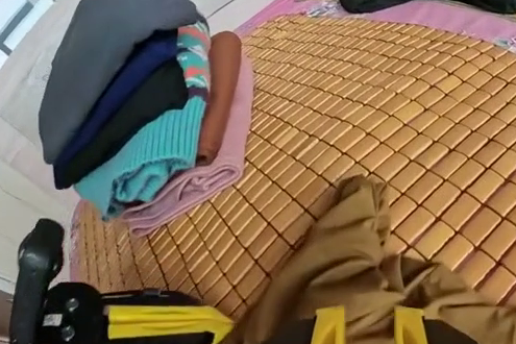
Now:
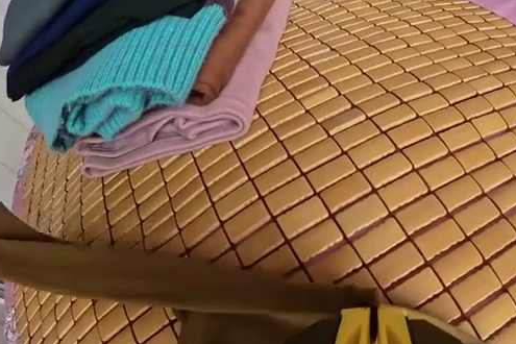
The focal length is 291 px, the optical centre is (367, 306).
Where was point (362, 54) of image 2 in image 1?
[311, 97]
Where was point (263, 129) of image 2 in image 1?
[254, 171]
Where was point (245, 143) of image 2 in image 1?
[244, 183]
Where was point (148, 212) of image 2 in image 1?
[186, 247]
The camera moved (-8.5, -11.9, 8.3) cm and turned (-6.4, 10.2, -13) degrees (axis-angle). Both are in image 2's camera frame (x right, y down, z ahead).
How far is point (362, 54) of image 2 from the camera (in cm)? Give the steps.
Match in image 1: (311, 97)
Lens distortion: too large to triangulate
Depth ~ 36.1 cm
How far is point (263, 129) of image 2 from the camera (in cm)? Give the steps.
Match in image 1: (254, 171)
Lens distortion: too large to triangulate
Depth ~ 33.2 cm
